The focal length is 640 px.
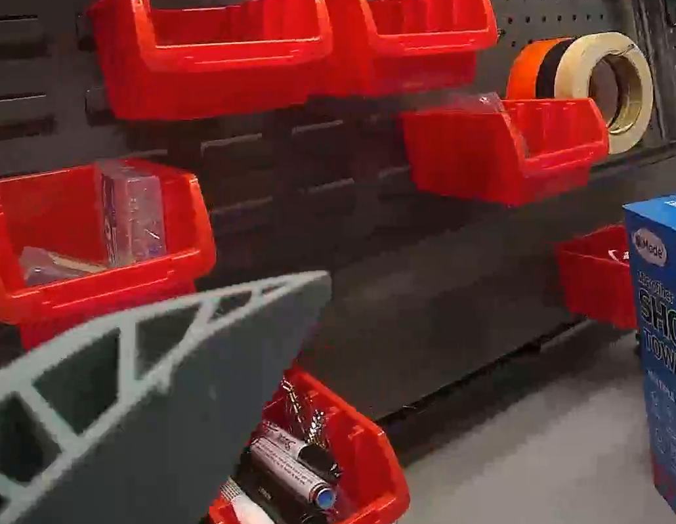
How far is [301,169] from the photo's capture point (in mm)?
540

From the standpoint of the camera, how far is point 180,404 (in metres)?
0.087

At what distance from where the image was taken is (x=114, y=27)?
1.230 feet

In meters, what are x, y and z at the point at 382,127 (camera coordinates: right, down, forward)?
(0.034, -0.114, 0.569)

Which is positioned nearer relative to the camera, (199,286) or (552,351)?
(199,286)

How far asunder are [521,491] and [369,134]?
331mm

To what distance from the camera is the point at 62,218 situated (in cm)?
45.9

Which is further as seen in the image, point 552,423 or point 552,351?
point 552,351

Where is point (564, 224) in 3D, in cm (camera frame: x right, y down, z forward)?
(24.6, -3.1, 69.2)

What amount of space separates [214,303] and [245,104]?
283 mm

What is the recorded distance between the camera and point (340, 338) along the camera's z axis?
564 mm

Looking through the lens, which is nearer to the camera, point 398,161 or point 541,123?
point 541,123

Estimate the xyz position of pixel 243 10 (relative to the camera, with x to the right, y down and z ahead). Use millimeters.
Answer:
(-70, -166, 434)

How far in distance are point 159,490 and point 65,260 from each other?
32.4cm

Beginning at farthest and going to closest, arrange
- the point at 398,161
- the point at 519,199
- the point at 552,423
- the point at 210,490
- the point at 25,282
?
the point at 552,423, the point at 398,161, the point at 519,199, the point at 25,282, the point at 210,490

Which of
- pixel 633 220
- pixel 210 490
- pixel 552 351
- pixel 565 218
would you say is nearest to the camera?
pixel 210 490

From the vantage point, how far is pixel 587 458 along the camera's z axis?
1.871 feet

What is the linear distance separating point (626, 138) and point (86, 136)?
0.448 m

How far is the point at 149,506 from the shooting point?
8.4 centimetres

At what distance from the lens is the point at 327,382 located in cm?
55.6

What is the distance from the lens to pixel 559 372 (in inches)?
28.78

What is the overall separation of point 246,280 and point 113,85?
0.181 m

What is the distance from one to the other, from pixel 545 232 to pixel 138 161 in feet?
1.375
